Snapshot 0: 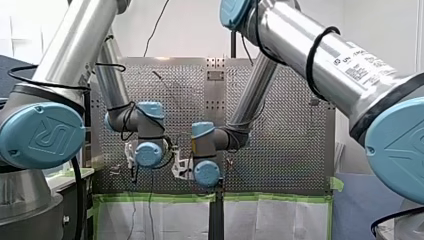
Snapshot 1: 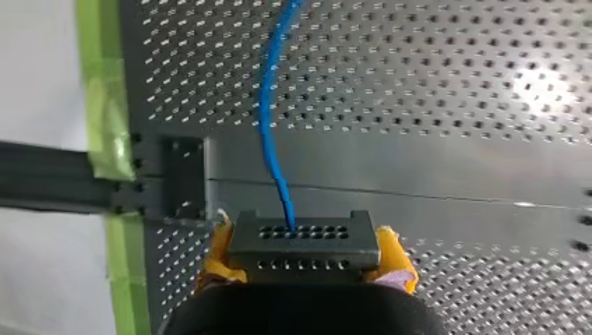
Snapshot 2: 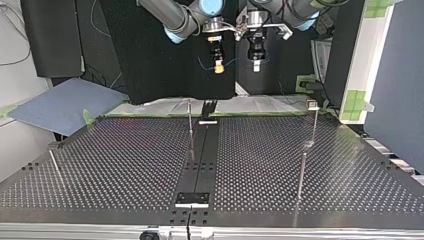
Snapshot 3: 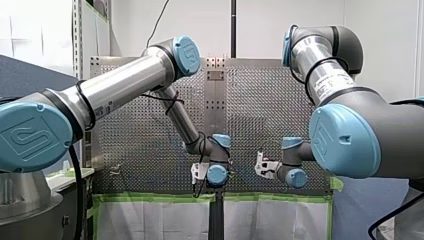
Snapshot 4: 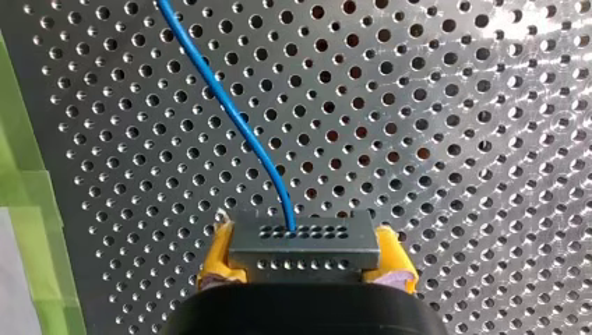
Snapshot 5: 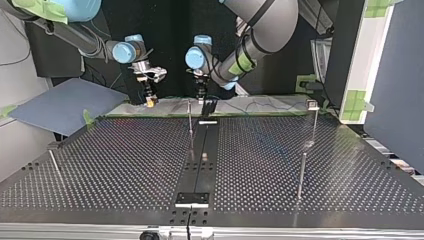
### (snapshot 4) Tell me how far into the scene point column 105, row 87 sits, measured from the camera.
Roughly 29.4 cm.

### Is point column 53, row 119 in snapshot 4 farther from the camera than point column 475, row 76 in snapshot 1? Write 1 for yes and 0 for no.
0

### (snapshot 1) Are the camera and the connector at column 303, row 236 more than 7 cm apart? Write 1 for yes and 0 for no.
1

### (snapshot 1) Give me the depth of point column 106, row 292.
Roughly 56.0 cm.

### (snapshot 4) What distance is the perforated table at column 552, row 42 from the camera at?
Roughly 26.5 cm.

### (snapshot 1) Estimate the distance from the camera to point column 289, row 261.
Roughly 12.9 cm.

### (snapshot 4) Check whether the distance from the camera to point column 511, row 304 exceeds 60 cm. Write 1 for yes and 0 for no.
0

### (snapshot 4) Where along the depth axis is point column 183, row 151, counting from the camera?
Roughly 30.2 cm.

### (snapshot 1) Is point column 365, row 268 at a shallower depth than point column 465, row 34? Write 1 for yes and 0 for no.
1

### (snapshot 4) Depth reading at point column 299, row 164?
Roughly 29.8 cm.

